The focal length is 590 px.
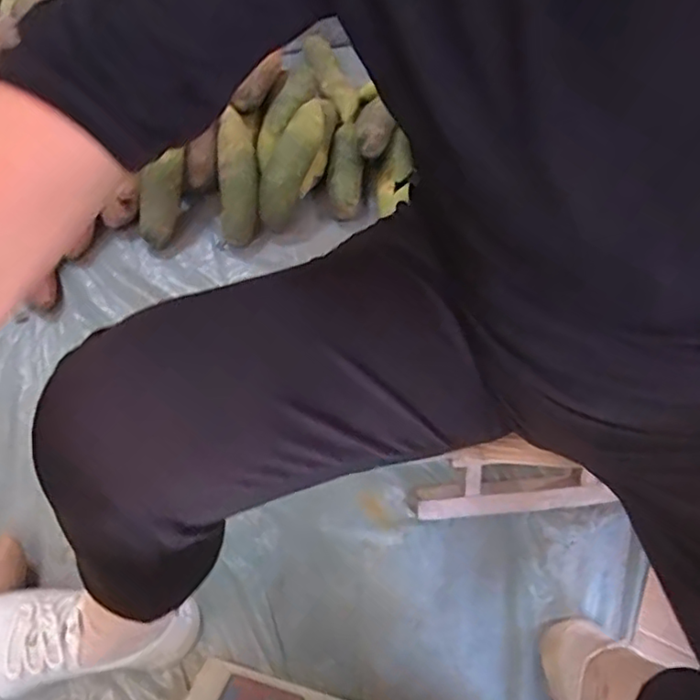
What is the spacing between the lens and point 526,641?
0.641 meters

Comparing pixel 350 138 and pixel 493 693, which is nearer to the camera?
pixel 493 693

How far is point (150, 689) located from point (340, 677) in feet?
0.652

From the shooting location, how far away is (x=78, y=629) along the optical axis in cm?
52.0

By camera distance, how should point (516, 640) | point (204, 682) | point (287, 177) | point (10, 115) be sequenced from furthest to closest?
point (287, 177) > point (516, 640) > point (204, 682) > point (10, 115)

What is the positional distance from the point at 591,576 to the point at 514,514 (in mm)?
104

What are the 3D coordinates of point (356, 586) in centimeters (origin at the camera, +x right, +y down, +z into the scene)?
(0.8, 26.2, 65.6)

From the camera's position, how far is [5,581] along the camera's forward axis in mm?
599

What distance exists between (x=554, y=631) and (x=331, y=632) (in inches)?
9.38

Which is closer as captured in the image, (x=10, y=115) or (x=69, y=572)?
(x=10, y=115)

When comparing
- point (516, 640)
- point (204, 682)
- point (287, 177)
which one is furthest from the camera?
point (287, 177)

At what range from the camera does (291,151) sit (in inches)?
34.19

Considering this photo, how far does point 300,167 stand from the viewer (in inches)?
34.43

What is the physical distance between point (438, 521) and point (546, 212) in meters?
0.500

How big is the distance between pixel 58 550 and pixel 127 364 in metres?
0.489

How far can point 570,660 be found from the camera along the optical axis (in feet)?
1.902

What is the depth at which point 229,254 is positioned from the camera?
0.885m

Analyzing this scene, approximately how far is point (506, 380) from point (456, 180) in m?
0.162

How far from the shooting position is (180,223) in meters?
0.907

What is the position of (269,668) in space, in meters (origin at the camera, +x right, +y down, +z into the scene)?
(-0.083, 0.329, 0.613)

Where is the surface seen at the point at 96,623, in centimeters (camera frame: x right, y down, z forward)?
(-22.6, 24.4, 53.0)

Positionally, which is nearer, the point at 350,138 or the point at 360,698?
the point at 360,698

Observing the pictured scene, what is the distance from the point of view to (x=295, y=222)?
2.999 feet
